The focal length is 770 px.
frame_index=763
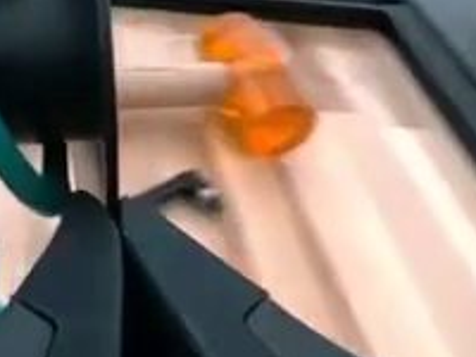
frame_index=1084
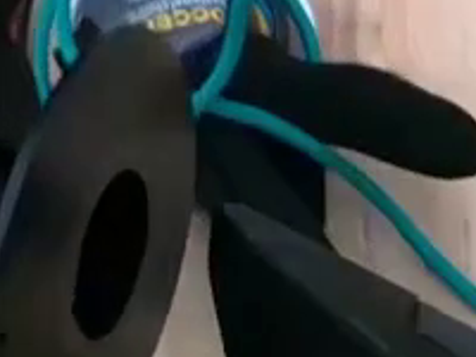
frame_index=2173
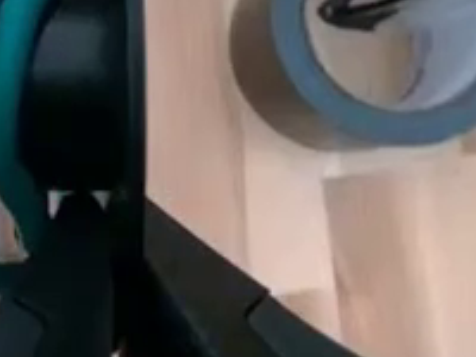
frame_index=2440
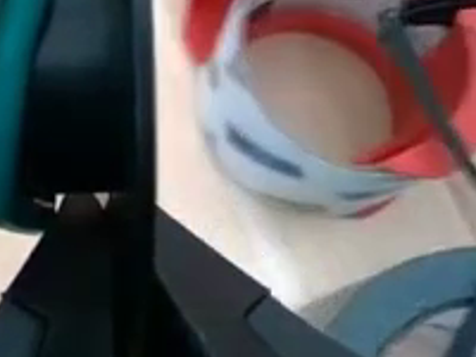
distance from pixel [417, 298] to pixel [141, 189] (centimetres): 14.5
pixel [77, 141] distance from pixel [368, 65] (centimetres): 23.2
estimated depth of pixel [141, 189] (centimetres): 8.4
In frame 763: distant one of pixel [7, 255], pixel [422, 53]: pixel [422, 53]
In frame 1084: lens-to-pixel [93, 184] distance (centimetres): 10.5
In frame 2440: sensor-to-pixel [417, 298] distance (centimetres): 21.5
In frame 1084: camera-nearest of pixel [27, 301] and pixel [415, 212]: pixel [27, 301]
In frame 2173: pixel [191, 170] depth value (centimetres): 38.7
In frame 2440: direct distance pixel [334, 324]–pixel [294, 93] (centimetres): 11.9
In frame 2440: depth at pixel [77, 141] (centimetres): 9.8
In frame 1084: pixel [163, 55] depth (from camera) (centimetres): 12.0
